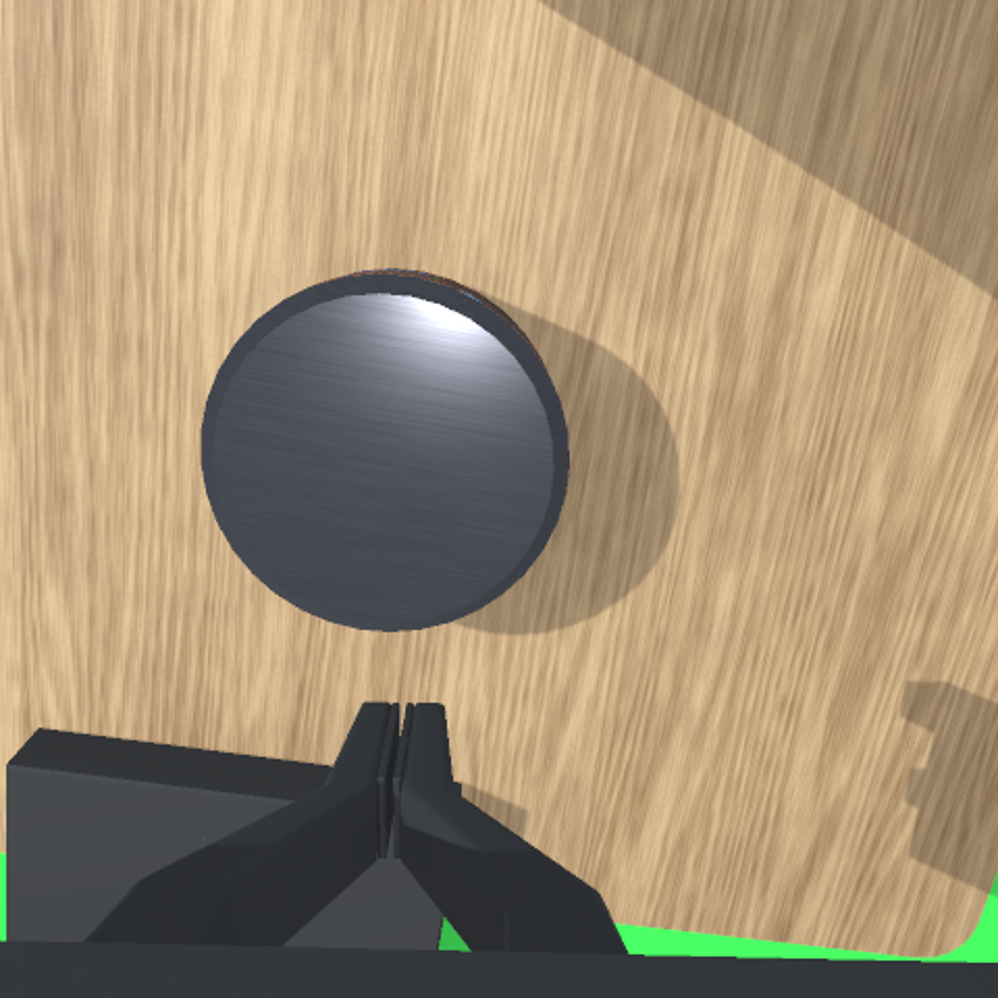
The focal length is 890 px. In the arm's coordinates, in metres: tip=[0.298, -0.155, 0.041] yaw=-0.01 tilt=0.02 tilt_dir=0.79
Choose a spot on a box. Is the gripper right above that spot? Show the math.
Box: pixel (156, 816)
Spot straight below the gripper: (435, 526)
Error right in the image ≈ -0.076 m
Error up in the image ≈ -0.091 m
Image right, in the arm's axes = (cos(yaw), sin(yaw)) = (cos(-0.01), sin(-0.01)) = (1.000, -0.010)
Image up, in the arm's axes = (-sin(yaw), cos(yaw)) = (0.010, 1.000)
Move = error right × image right + error up × image up = -0.076 × (1.000, -0.010) + (-0.091) × (0.010, 1.000) = (-0.077, -0.090) m
Target = tip + move = (0.298, -0.155) + (-0.077, -0.090) = (0.221, -0.245) m
Length of the move = √((-0.077)² + (-0.090)²) = 0.118 m
Lined up (within 0.02 m)? 0.118 ≥ 0.02, so no
